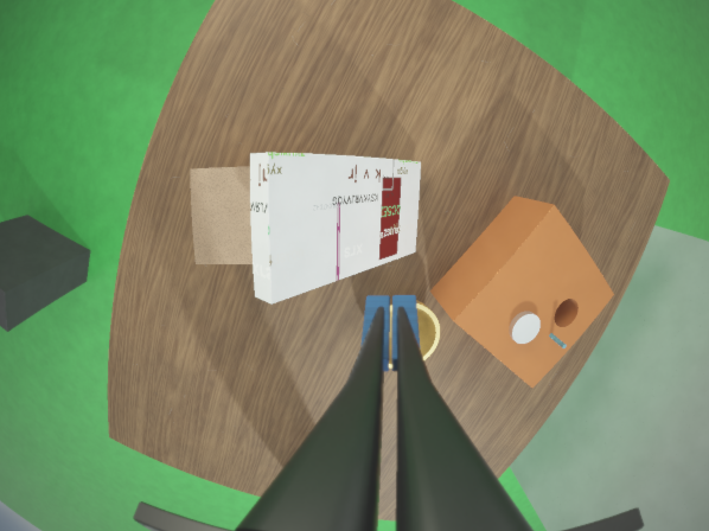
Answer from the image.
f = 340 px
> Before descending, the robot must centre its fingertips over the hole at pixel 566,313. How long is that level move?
9.4 inches
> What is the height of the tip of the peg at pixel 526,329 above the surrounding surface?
0.3 inches
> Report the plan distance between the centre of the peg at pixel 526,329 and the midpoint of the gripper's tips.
7.5 inches
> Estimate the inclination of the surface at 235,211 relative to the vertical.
90 degrees
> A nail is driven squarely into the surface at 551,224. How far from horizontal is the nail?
90 degrees
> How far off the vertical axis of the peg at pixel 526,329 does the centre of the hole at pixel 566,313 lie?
2.3 inches
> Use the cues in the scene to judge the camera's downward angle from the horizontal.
73 degrees
